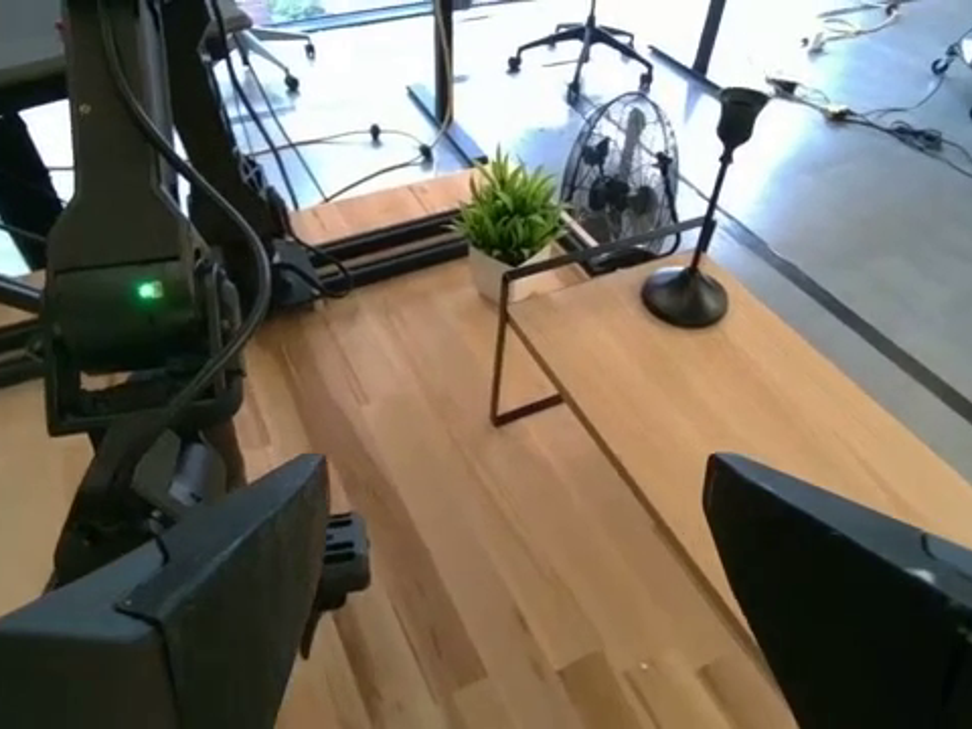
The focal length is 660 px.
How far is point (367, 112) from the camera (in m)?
2.907
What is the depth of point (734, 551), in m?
0.097
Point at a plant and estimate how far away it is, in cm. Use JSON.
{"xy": [507, 223], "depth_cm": 66.2}
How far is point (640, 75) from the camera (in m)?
3.218
